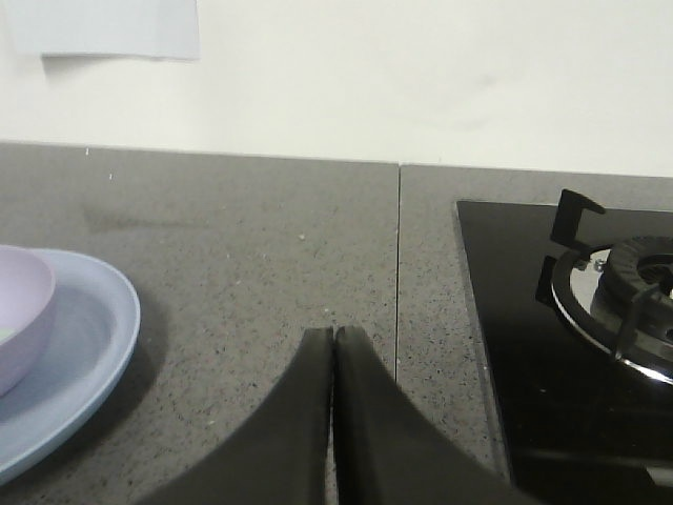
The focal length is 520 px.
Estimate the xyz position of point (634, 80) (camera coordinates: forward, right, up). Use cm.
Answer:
(59.5, 33.9, 17.7)

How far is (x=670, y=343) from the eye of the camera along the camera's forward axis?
13.64 inches

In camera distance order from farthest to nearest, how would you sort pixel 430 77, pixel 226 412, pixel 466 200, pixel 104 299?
pixel 430 77, pixel 466 200, pixel 104 299, pixel 226 412

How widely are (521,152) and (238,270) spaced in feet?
1.312

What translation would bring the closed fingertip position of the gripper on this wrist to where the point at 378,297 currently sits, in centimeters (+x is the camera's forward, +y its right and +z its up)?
(29.0, 3.3, -1.8)

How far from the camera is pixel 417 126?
645 millimetres

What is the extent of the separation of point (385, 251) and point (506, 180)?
0.730 ft

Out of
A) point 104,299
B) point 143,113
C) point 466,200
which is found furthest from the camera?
point 143,113

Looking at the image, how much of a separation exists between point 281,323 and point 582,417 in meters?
0.203

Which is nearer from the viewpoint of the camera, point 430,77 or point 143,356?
point 143,356

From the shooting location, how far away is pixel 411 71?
24.10 inches

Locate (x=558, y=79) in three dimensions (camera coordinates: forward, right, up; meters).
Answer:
(0.602, 0.256, 0.181)

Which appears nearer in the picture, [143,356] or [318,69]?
[143,356]

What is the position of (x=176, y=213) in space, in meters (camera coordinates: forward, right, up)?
(0.536, -0.165, 0.024)

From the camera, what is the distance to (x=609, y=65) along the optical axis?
589mm

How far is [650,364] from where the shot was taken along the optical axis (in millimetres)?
339

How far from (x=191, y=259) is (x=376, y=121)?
307 millimetres

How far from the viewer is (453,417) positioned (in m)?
0.305

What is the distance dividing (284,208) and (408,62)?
232 mm

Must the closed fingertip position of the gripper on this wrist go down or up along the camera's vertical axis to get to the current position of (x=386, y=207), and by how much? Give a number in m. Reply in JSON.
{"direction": "up", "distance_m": 0.060}

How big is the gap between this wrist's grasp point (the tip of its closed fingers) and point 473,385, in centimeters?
23.4

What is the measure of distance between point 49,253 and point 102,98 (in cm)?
32.1

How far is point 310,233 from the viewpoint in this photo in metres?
0.500

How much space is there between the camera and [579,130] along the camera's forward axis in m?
0.630

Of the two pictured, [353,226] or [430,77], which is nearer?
[353,226]

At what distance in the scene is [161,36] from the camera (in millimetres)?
615

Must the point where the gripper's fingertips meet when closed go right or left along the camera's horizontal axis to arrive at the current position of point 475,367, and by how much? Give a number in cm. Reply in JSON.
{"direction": "right", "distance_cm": 9.2}
